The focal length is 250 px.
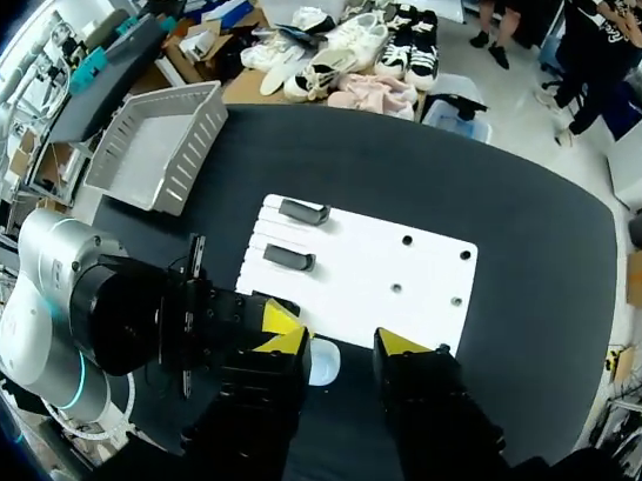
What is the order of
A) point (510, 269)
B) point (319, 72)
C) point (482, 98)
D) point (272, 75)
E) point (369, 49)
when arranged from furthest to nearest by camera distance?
point (482, 98)
point (272, 75)
point (369, 49)
point (319, 72)
point (510, 269)

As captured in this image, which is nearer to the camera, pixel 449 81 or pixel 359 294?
pixel 359 294

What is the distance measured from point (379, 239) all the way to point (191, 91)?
438 mm

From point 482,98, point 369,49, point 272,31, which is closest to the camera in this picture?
point 369,49

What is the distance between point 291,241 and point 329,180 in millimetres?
102

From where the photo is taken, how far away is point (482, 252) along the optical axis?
0.28m

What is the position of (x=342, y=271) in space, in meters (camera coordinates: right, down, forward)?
(0.027, 0.038, 0.303)

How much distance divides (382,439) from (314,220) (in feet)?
1.03

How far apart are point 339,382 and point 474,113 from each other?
1.20 meters

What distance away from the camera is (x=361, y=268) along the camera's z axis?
0.985ft

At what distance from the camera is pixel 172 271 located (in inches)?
6.56

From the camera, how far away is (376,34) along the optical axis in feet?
2.10

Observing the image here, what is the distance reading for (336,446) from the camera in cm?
25.6

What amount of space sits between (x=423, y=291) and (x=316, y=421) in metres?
0.23

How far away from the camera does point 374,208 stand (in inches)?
12.71

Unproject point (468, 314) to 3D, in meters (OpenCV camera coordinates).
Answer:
(0.188, 0.098, 0.269)

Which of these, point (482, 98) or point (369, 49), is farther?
point (482, 98)

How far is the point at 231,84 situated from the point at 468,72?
1593mm

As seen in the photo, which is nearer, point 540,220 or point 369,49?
point 540,220

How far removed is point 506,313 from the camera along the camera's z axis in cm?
25.8

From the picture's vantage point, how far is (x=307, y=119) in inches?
14.90

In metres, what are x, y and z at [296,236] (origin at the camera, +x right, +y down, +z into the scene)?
(-0.032, -0.005, 0.323)

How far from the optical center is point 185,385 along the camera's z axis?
154 millimetres
